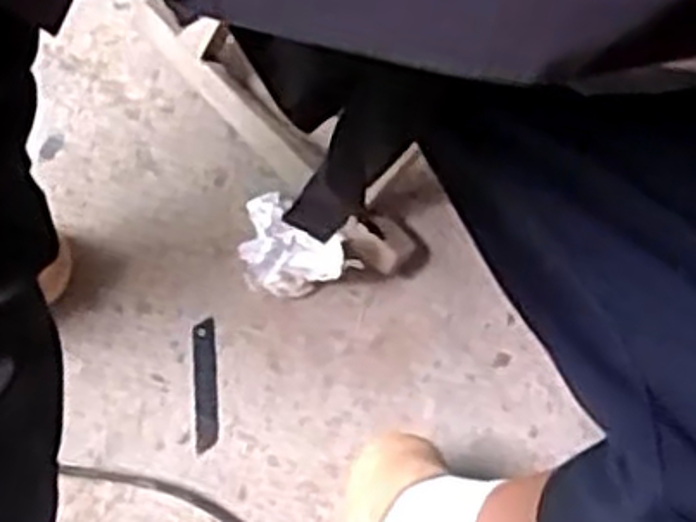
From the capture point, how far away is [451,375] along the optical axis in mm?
823

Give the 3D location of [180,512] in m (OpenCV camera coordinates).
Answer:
(-0.120, 0.180, 0.798)

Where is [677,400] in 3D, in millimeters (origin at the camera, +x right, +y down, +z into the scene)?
(116, 49, 400)

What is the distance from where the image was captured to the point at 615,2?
0.654 feet

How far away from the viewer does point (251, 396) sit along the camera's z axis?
0.817 m

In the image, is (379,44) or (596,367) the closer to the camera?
(379,44)

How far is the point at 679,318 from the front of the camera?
39.7cm

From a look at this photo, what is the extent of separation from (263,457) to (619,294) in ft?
1.441

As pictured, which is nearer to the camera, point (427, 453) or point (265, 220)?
point (427, 453)

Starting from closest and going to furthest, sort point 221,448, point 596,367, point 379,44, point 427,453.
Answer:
point 379,44
point 596,367
point 427,453
point 221,448

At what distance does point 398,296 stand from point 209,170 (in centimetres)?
17.5

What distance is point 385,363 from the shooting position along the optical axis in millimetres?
826

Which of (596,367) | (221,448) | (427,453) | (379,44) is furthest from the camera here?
(221,448)

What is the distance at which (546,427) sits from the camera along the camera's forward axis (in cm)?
79.6

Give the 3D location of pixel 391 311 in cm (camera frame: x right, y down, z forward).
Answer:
(3.2, 3.8, 84.0)

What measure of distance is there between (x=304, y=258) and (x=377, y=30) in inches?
22.36

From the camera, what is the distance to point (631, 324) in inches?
16.25

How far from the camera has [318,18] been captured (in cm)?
25.1

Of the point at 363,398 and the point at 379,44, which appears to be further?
the point at 363,398

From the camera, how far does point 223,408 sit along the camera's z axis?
2.670 feet

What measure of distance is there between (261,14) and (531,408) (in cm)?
57.8

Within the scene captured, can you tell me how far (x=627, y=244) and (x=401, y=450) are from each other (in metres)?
0.363

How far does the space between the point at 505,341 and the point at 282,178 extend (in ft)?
0.677
